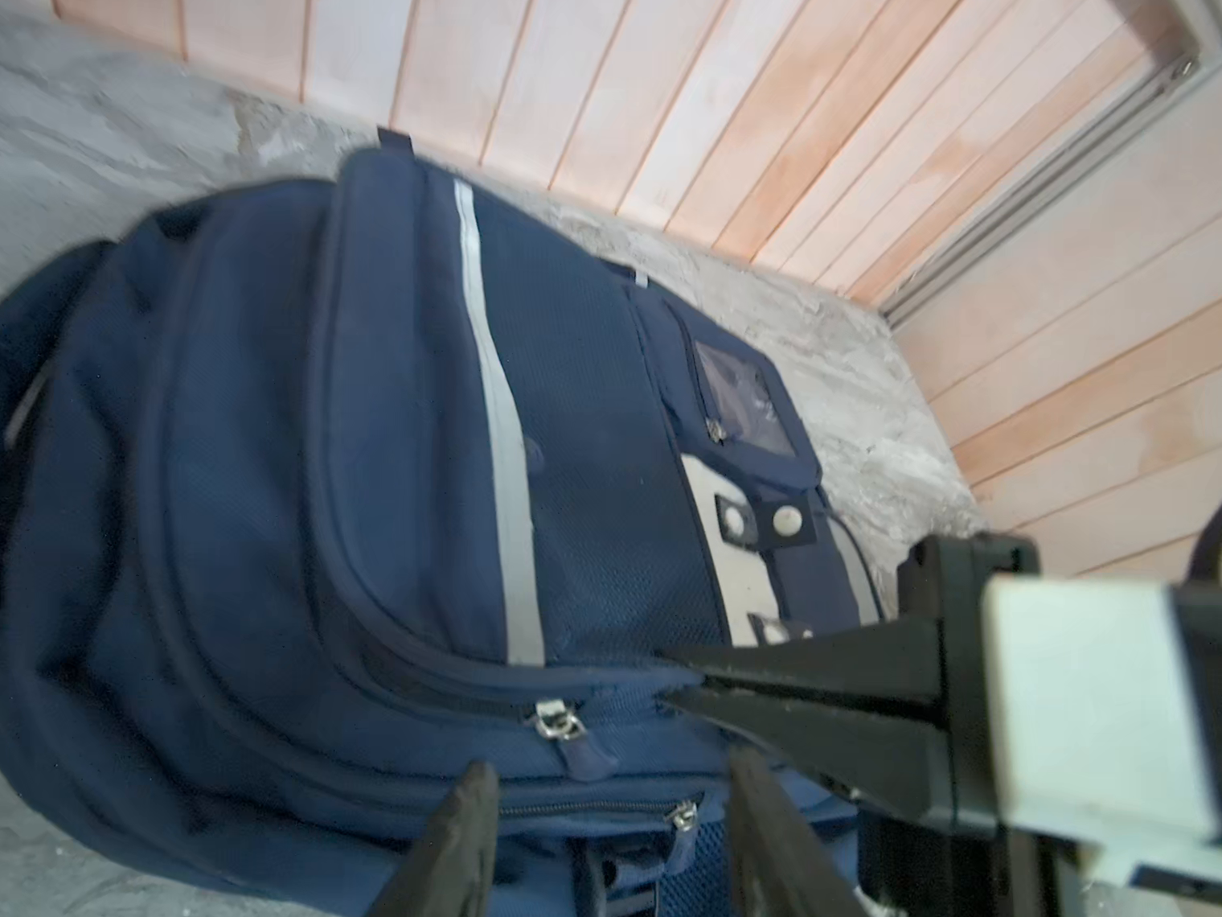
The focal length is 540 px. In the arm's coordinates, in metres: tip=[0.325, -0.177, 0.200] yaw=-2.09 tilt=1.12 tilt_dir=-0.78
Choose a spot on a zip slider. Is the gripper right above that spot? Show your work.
Zip slider: pixel (556, 719)
Where the gripper would land: (398, 830)
Offset right in the picture ≈ 0.011 m
Offset up in the picture ≈ 0.019 m
Picture right, in the arm's axes = (cos(yaw), sin(yaw)) = (cos(-2.09), sin(-2.09)) = (-0.496, -0.868)
Picture up, in the arm's axes = (-sin(yaw), cos(yaw)) = (0.868, -0.496)
Move = offset right × picture right + offset up × picture up = 0.011 × (-0.496, -0.868) + 0.019 × (0.868, -0.496) = (0.011, -0.019) m
Target = tip + move = (0.325, -0.177) + (0.011, -0.019) = (0.336, -0.196) m
Length of the move = √(0.011² + (-0.019)²) = 0.022 m
Lined up (within 0.02 m)? 0.022 ≥ 0.02, so no
